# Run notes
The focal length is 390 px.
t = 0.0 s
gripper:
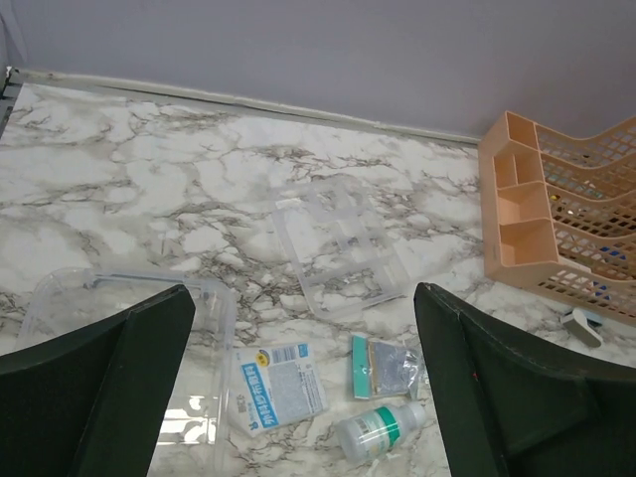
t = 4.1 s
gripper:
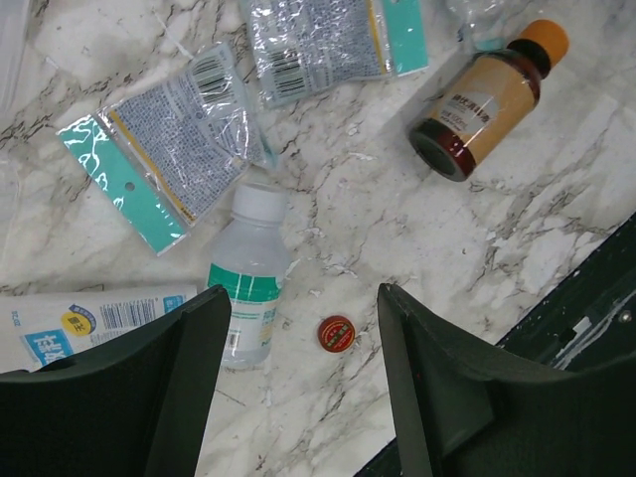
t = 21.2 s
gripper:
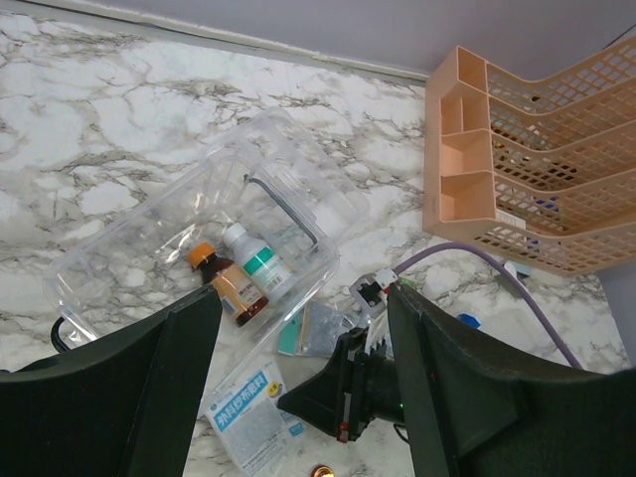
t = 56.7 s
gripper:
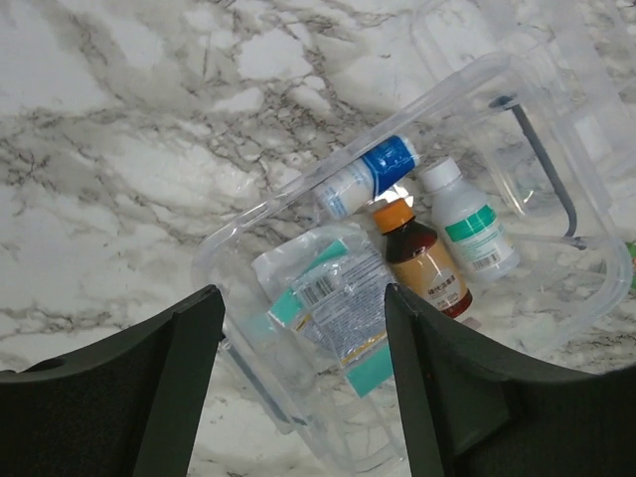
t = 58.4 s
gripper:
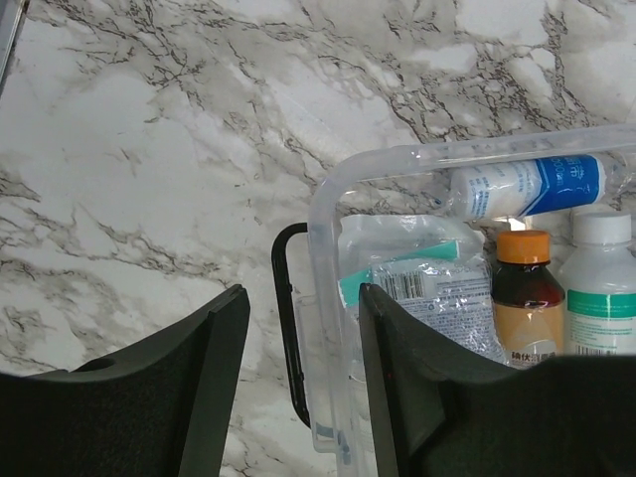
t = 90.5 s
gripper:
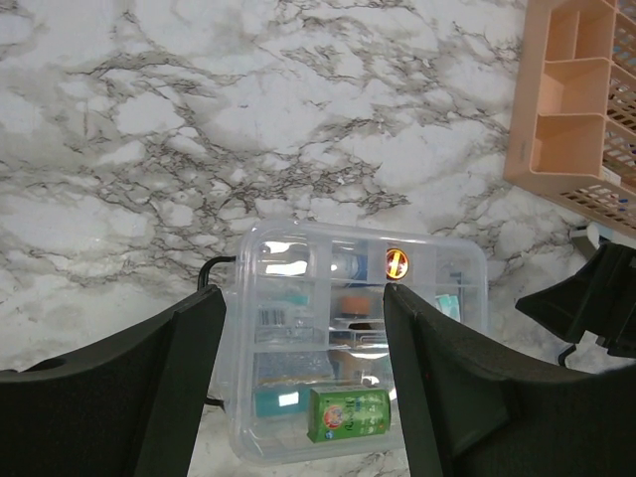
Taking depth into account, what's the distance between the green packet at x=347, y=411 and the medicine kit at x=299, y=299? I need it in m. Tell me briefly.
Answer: Looks like 0.086 m.
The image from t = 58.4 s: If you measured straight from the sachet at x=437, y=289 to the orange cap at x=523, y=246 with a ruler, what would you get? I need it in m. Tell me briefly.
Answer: Roughly 0.056 m in a straight line.
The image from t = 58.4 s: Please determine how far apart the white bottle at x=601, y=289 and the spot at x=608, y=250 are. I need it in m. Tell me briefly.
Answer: It's about 0.023 m.
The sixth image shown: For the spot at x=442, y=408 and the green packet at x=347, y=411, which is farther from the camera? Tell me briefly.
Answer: That's the green packet at x=347, y=411.
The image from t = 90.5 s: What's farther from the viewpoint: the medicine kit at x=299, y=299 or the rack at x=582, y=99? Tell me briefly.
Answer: The rack sits farther back.
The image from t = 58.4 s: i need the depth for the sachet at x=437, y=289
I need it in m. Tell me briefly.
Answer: That's 0.227 m.
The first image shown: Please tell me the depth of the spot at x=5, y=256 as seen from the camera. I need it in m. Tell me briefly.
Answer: Its depth is about 0.438 m.
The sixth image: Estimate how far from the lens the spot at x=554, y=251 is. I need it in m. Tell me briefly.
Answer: The depth is 0.546 m.
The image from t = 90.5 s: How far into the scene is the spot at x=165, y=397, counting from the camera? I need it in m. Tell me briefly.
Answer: Close to 0.092 m.
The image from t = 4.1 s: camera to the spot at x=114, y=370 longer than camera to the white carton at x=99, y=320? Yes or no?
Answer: No.
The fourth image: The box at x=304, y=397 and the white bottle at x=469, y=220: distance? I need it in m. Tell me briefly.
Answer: Close to 0.200 m.
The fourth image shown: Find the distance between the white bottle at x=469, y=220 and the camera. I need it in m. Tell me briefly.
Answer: That's 0.292 m.
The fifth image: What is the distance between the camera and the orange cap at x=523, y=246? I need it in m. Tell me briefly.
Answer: It's 0.227 m away.
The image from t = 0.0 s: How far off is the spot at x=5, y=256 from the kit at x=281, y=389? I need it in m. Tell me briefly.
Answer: Roughly 0.348 m in a straight line.
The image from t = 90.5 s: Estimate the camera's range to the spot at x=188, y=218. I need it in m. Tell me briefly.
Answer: Roughly 0.365 m.
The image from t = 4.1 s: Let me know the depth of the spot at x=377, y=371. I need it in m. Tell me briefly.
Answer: 0.298 m or so.
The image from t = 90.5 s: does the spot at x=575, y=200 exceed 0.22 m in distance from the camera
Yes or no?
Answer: Yes.
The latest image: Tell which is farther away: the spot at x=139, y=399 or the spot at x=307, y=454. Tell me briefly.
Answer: The spot at x=307, y=454 sits farther back.
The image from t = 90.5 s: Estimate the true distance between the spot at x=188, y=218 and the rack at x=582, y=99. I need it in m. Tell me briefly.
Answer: Roughly 0.523 m in a straight line.
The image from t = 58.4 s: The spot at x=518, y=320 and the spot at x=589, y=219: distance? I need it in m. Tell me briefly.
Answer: 0.074 m or so.
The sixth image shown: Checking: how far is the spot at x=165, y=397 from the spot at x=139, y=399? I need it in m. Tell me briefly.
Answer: Somewhere around 0.014 m.
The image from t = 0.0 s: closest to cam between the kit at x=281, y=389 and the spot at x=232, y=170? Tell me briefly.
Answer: The kit at x=281, y=389, it seems.
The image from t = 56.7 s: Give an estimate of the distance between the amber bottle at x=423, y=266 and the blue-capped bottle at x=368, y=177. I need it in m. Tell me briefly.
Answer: Straight line: 0.078 m.
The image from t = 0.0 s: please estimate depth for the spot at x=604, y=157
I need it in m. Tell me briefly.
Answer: Roughly 0.744 m from the viewpoint.
